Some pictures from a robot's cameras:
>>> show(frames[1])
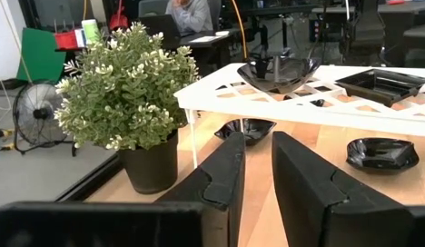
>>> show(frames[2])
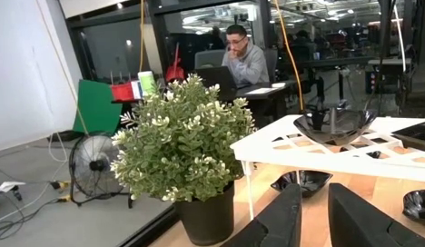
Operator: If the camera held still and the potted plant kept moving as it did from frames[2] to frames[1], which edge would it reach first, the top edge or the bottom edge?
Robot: the top edge
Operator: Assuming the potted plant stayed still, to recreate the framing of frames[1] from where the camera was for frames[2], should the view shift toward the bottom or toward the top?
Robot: toward the bottom
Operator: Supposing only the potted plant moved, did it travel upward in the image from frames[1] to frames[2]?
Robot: no
